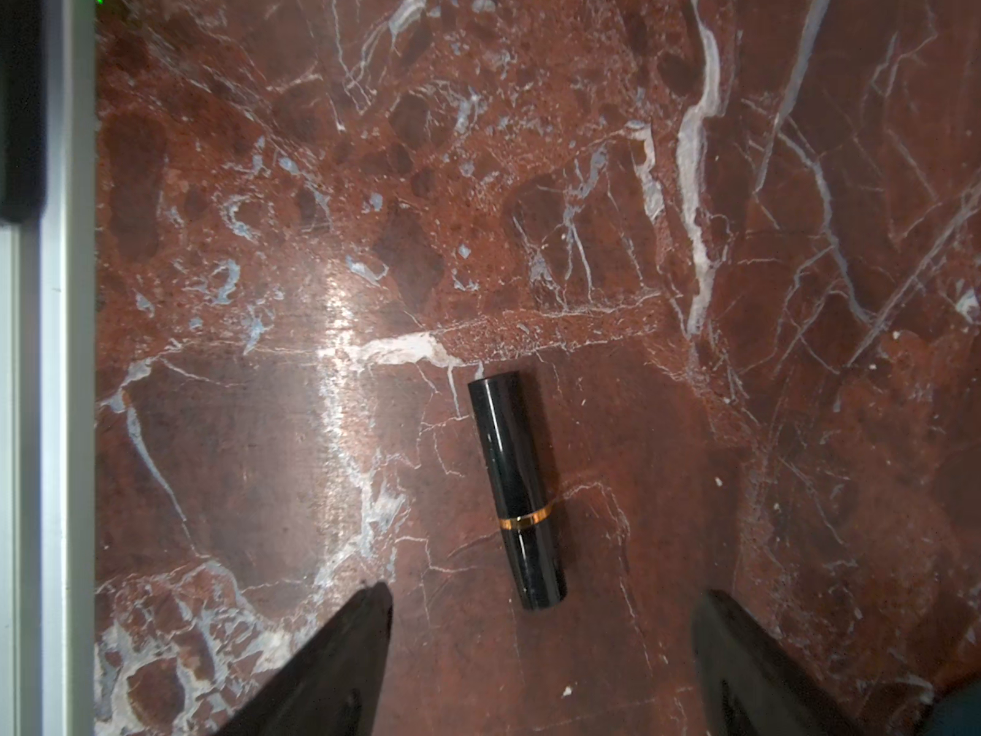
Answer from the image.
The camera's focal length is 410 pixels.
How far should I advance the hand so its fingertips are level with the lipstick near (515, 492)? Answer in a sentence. Counting only the direction the gripper points, the lipstick near (515, 492) is ahead of the jaw tips by 48 millimetres.
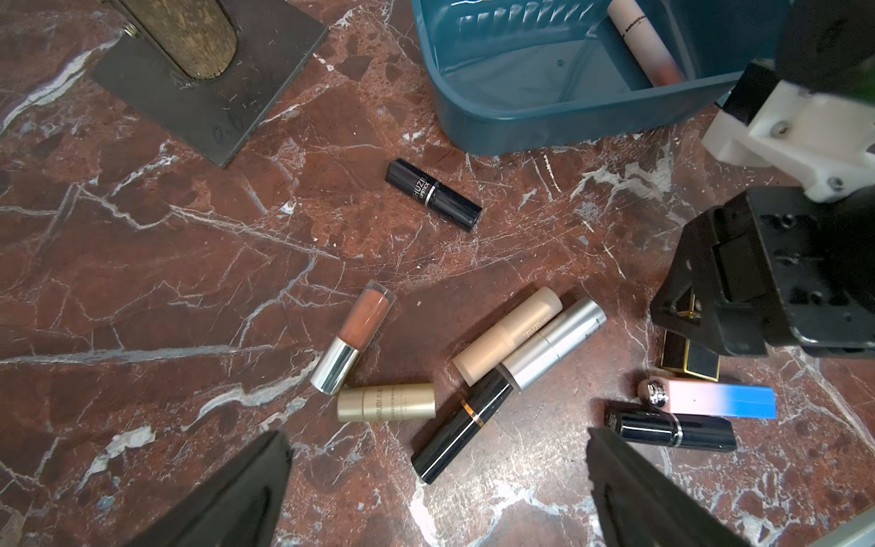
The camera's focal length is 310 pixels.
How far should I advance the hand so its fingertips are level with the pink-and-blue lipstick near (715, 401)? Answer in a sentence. Counting only the direction the gripper points, the pink-and-blue lipstick near (715, 401) is ahead of the jaw tips by 80 millimetres.
